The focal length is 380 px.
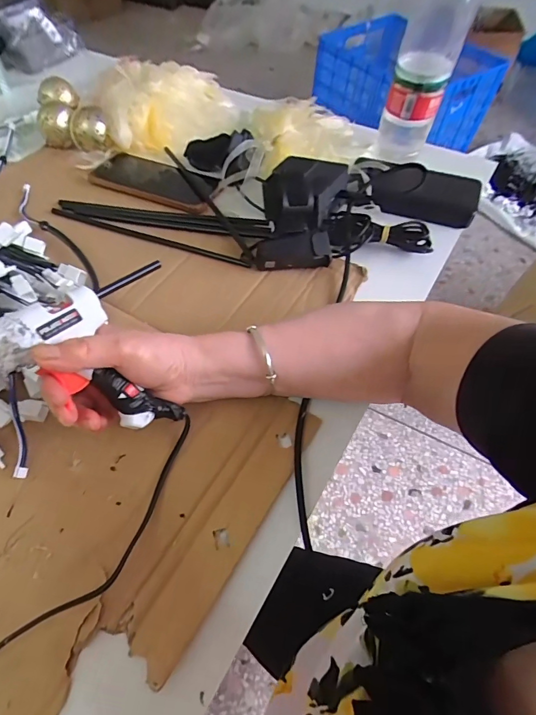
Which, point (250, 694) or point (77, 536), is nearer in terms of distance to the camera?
point (77, 536)

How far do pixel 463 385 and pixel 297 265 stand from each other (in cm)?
21.7

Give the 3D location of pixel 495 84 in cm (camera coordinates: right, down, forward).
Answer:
(94.8, -114.0, 184.2)

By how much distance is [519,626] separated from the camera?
17.6 cm

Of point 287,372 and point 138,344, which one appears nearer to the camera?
point 138,344

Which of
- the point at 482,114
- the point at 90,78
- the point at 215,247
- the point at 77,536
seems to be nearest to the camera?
the point at 77,536

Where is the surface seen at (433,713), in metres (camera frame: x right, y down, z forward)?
(0.079, 0.173, 0.178)

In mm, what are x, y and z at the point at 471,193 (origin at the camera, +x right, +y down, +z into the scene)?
(242, -193, 510)

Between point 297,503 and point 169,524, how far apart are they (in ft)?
0.33

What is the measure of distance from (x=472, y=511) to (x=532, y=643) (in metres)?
1.06

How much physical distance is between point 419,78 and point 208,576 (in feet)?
1.87

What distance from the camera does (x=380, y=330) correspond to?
0.31 m

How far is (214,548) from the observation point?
0.867 ft

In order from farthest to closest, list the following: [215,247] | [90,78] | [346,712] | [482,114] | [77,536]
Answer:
[482,114], [90,78], [215,247], [77,536], [346,712]

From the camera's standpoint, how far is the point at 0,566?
0.25m

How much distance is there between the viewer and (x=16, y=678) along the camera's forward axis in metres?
0.21

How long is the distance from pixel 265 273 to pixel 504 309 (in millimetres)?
1099

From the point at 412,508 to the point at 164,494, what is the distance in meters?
0.97

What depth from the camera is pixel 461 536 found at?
0.24 m

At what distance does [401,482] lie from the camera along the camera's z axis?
1.11 metres

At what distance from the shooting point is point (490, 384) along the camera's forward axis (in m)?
0.27

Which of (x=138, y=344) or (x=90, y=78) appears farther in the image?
(x=90, y=78)

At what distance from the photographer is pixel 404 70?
0.50 meters
